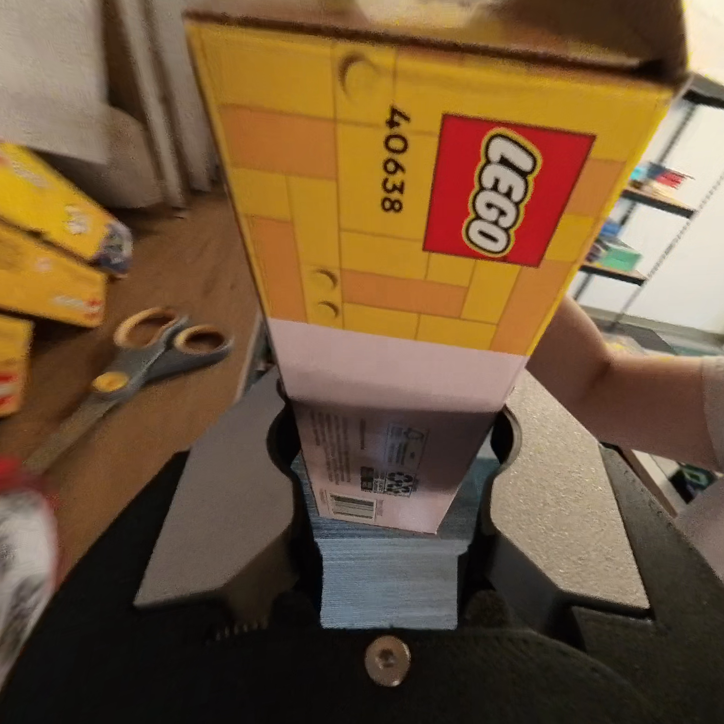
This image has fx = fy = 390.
**Question:** Using depth, how far is the surface at 49,722 from the wooden tabletop at 179,256?
**Answer:** Estimated: 46.1 cm.

**Question:** How far is the wooden tabletop at 179,256 from where the picture was taken?
**Answer:** That's 45.3 cm.

**Question:** I want to know how far the surface at 22,68 is from the camera.
**Answer:** Depth: 14.4 cm.

**Question:** From this vantage point, how far off is the surface at 332,163?
**Answer:** Approximately 5.8 cm.

**Question:** Depth of the surface at 310,301 from the viewer?
**Answer:** Looks like 7.9 cm.

**Question:** Please report the distance between the lens and the surface at 454,227.
**Answer:** I'd say 6.1 cm.

**Question:** Give me the range from the camera to the surface at 49,722.
**Answer:** Looks like 4.9 cm.

